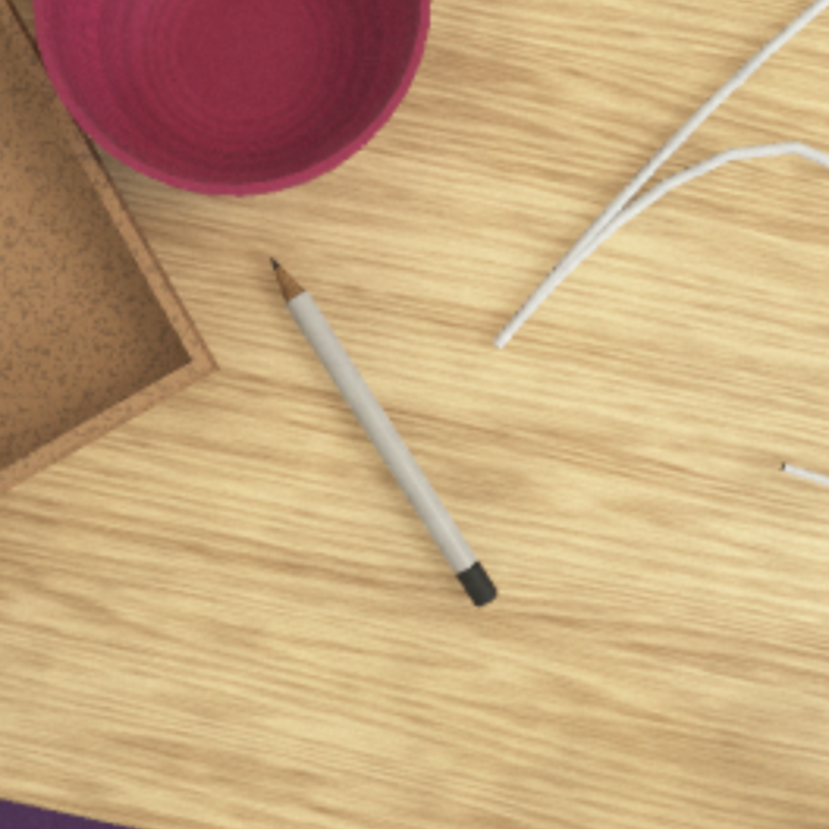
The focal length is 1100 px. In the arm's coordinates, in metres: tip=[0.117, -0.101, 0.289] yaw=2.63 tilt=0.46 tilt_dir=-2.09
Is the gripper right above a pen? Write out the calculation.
Pen: pixel (387, 441)
Going straight down, the gripper lands at: (354, 497)
Offset right in the image ~ 0.011 m
Offset up in the image ~ 0.019 m
Image right, in the arm's axes = (cos(yaw), sin(yaw)) = (cos(2.63), sin(2.63)) = (-0.872, 0.490)
Image up, in the arm's axes = (-sin(yaw), cos(yaw)) = (-0.490, -0.872)
Move = offset right * image right + offset up * image up = 0.011 * (-0.872, 0.490) + 0.019 * (-0.490, -0.872) = (-0.019, -0.011) m
Target = tip + move = (0.117, -0.101) + (-0.019, -0.011) = (0.098, -0.112) m
Length of the move = sqrt((-0.019)**2 + (-0.011)**2) = 0.022 m
Lined up (within 0.02 m)? 0.022 >= 0.02, so no
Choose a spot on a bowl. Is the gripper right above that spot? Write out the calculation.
Bowl: pixel (233, 1)
Going straight down, the gripper lands at: (354, 497)
Offset right in the image ~ -0.041 m
Offset up in the image ~ 0.169 m
Image right, in the arm's axes = (cos(yaw), sin(yaw)) = (cos(2.63), sin(2.63)) = (-0.872, 0.490)
Image up, in the arm's axes = (-sin(yaw), cos(yaw)) = (-0.490, -0.872)
Move = offset right * image right + offset up * image up = -0.041 * (-0.872, 0.490) + 0.169 * (-0.490, -0.872) = (-0.047, -0.167) m
Target = tip + move = (0.117, -0.101) + (-0.047, -0.167) = (0.070, -0.268) m
Length of the move = sqrt((-0.047)**2 + (-0.167)**2) = 0.173 m
Lined up (within 0.02 m)? 0.173 >= 0.02, so no
